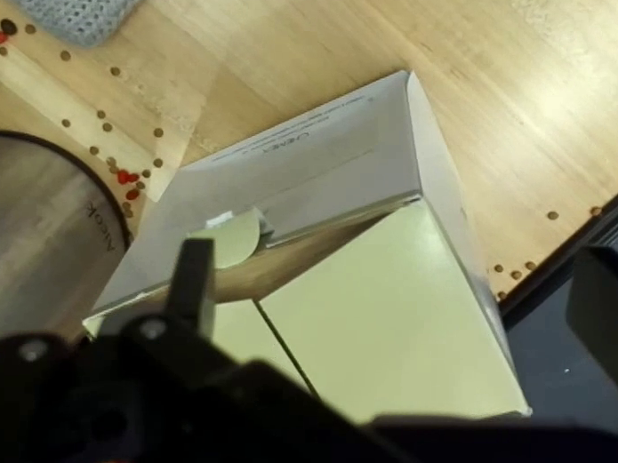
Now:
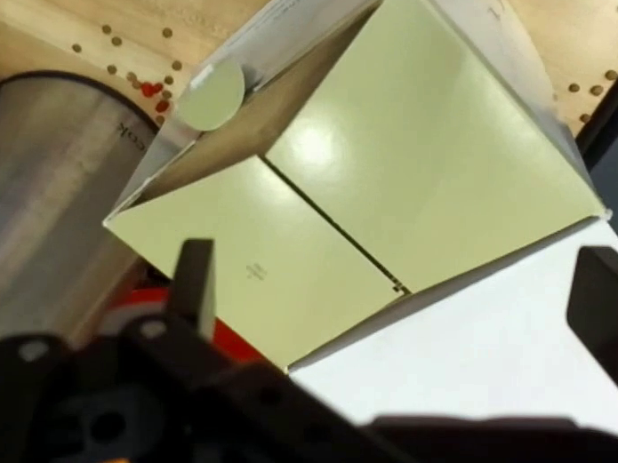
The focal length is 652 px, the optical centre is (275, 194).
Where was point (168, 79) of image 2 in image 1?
[146, 173]
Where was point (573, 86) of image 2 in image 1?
[498, 267]
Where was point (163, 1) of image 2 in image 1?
[163, 105]
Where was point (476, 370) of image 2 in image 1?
out of view
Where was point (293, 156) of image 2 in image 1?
[283, 307]
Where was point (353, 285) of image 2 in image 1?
hidden
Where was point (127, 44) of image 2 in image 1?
[116, 133]
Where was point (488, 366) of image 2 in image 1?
out of view
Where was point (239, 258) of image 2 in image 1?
hidden
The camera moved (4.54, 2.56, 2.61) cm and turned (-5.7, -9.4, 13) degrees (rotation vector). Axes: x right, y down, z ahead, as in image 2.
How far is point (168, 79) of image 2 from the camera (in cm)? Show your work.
In image 1: (146, 173)
Lens distortion: small
With the camera's turn undone = (146, 173) rotated by (5.7, 9.4, -13) degrees = (245, 126)
Shift in x = 245 - 168 = 77 px
Pixels from centre = 245 - 275 = -30 px
Depth = (focal length * move right - pixels from centre * move ahead) / shift = (652 * 4.54 - (-30) * 2.61) / 77 = (2960.08 - (-78.3)) / 77 = 3038.38 / 77 = 39.5 cm
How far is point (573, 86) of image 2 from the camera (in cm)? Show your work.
In image 1: (498, 267)
Lens distortion: small
With the camera's turn undone = (498, 267) rotated by (5.7, 9.4, -13) degrees = (629, 137)
Shift in x = 629 - 573 = 56 px
Pixels from centre = 629 - 275 = 354 px
Depth = (focal length * move right - pixels from centre * move ahead) / shift = (652 * 4.54 - 354 * 2.61) / 56 = (2960.08 - 923.94) / 56 = 2036.14 / 56 = 36.4 cm
